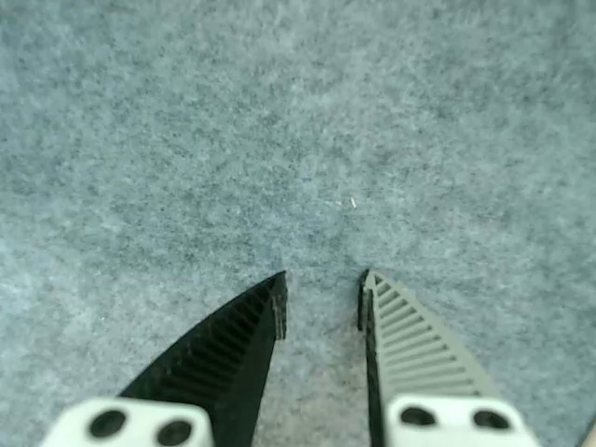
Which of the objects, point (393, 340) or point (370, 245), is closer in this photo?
point (393, 340)

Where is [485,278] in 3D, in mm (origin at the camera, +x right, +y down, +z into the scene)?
(52, 16, 117)

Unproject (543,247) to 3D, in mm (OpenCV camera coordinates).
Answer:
(67, 7, 115)

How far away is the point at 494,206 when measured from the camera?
0.366ft

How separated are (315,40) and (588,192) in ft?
0.265

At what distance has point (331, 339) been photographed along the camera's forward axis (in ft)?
0.403

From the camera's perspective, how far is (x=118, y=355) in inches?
4.93

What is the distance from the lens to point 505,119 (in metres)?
0.106

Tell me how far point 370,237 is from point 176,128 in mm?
58

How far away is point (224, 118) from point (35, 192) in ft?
0.180

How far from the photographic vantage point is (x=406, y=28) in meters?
0.101

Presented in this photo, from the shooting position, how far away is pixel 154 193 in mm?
112

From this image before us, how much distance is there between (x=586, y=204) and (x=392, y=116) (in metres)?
0.057

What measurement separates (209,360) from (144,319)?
0.137ft

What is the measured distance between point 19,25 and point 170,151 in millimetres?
47

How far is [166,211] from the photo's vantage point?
0.113 m

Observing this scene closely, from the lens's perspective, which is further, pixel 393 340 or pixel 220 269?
pixel 220 269

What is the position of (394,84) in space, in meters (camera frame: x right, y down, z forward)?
(0.024, -0.034, 0.104)

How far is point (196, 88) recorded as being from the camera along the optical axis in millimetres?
105

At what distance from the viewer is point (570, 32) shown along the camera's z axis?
0.101 metres
